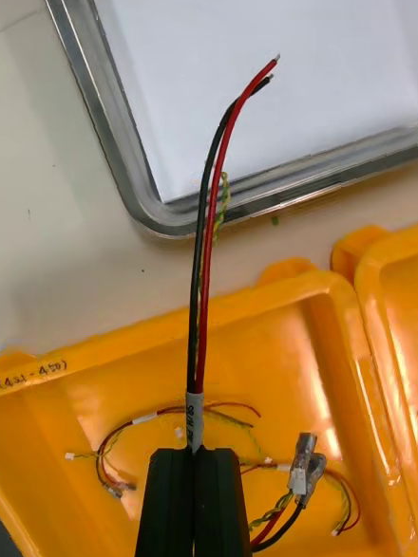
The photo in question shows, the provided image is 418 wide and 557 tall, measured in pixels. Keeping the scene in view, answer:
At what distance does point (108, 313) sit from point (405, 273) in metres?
0.242

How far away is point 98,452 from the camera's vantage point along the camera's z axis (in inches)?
13.62

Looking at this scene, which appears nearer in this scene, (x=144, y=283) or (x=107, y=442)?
(x=144, y=283)

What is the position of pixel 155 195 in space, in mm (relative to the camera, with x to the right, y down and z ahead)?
(-40, -61, 275)

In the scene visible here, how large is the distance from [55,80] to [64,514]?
37.0 cm

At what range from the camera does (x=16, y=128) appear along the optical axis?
0.883 ft

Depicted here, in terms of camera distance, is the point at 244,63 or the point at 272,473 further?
the point at 272,473

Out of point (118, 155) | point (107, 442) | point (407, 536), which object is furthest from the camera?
point (107, 442)

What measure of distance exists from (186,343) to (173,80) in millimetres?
202

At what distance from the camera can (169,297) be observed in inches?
12.17

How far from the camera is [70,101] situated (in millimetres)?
264

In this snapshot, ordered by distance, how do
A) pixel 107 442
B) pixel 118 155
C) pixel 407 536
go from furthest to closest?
pixel 107 442, pixel 407 536, pixel 118 155

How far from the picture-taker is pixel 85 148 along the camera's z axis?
274 millimetres

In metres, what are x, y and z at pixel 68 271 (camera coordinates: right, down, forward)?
(-0.114, -0.005, 0.302)

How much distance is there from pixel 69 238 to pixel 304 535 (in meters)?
0.365

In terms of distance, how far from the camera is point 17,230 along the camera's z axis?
29.1 cm

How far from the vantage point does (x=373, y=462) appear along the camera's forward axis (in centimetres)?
28.1

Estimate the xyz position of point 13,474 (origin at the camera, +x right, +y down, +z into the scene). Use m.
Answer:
(-0.159, 0.161, 0.298)

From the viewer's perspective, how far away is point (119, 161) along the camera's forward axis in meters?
0.245

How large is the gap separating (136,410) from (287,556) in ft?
0.746

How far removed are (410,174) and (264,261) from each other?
0.409 ft

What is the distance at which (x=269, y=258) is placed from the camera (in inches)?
11.81

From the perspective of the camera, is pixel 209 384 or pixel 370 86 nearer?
pixel 370 86
